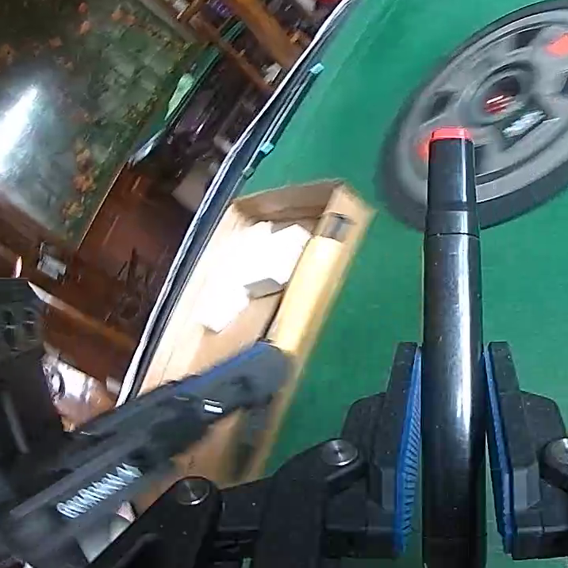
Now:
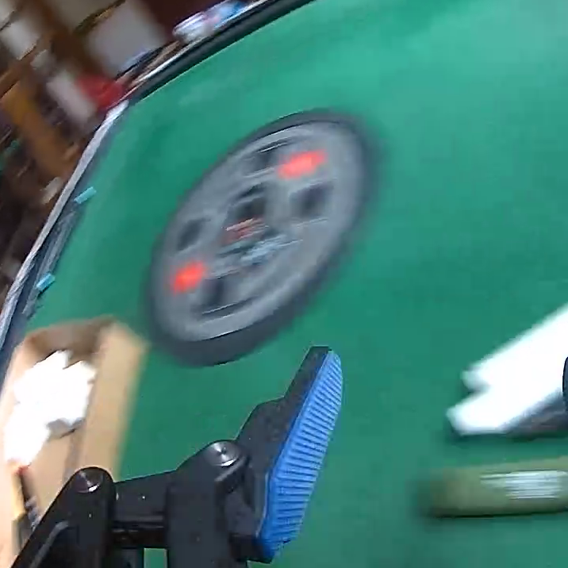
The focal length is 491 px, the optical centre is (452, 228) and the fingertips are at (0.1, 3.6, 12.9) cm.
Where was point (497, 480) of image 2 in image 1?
out of view
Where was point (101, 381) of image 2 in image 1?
[312, 247]
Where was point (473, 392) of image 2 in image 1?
out of view
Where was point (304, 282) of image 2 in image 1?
[564, 159]
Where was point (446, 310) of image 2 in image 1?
out of view
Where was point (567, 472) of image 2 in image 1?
out of view
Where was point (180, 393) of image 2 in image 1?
[409, 258]
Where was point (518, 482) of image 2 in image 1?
out of view
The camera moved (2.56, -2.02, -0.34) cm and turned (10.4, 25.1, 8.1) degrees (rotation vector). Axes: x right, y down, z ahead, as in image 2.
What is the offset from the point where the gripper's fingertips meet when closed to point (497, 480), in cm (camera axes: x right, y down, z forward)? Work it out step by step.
Same point in image 1: out of view, so can't triangulate
Depth by eye ≈ 17.0 cm
Right of the camera ≈ 1.7 cm
Down from the camera ≈ 9.7 cm
From the fingertips = (right, down, depth) − fingertips = (1.7, 9.7, 17.0) − (0.1, 3.6, 12.9) = (1.6, 6.1, 4.1) cm
Between the fingers? no
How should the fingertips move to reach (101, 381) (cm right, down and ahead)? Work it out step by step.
Same point in image 1: (312, 247)
Lens distortion: too large to triangulate
Depth by eye ≈ 25.0 cm
Right of the camera ≈ -23.1 cm
Down from the camera ≈ 10.1 cm
From the fingertips = (right, down, depth) − fingertips = (-23.1, 10.1, 25.0) − (0.1, 3.6, 12.9) = (-23.2, 6.5, 12.1) cm
Between the fingers? no
